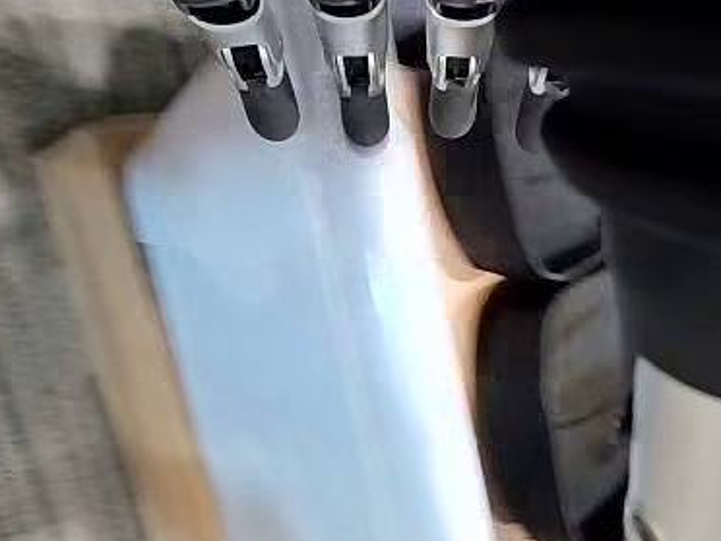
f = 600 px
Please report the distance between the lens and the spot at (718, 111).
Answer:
Roughly 4.9 cm
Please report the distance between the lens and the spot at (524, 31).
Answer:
Roughly 6.2 cm
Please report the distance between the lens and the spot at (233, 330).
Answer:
Roughly 31.5 cm
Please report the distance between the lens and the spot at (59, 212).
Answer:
Roughly 49.8 cm
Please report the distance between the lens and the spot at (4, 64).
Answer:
Roughly 51.0 cm
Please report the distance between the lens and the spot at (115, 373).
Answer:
Roughly 50.6 cm
